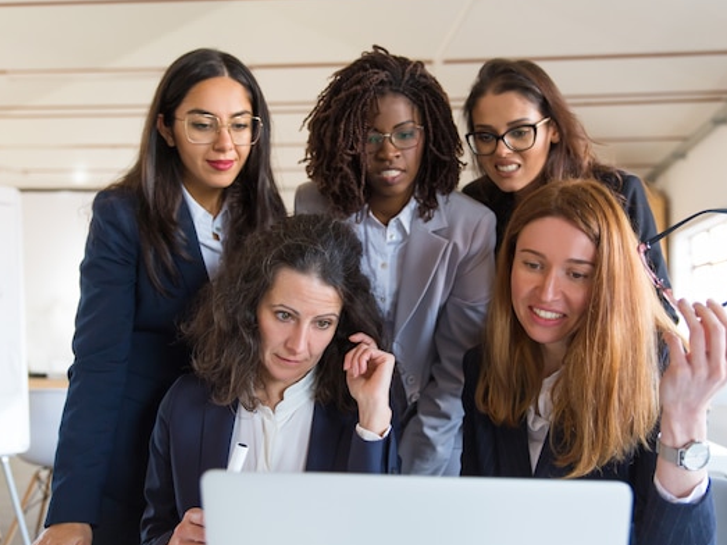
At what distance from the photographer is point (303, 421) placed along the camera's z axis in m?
1.54

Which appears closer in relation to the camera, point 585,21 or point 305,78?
point 585,21

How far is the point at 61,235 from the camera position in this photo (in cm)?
1043

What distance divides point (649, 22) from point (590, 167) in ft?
10.8

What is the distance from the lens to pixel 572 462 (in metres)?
1.35

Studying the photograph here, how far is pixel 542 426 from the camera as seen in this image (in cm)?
144

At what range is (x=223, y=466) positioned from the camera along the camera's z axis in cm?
144

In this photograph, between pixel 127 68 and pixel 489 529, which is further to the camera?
pixel 127 68

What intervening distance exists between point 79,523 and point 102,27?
430cm

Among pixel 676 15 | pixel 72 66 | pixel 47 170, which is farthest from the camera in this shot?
pixel 47 170

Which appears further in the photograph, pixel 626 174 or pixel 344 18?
pixel 344 18

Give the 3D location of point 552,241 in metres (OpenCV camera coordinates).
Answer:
(0.34, -0.06, 1.41)

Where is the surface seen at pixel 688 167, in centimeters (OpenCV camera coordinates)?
(325, -105, 773)

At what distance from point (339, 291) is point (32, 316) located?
9.91 metres

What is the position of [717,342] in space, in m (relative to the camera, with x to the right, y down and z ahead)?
(0.49, 0.10, 1.07)

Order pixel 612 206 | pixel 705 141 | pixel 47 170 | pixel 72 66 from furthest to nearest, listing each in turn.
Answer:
pixel 47 170, pixel 705 141, pixel 72 66, pixel 612 206

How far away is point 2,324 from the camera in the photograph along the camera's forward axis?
3.03 meters

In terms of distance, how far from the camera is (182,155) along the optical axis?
1.67 m

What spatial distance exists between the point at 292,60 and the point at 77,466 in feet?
14.7

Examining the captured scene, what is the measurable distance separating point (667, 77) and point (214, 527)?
5.74 metres

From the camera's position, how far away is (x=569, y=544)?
704 mm

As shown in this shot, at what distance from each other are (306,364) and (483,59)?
14.3ft

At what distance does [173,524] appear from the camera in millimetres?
1460
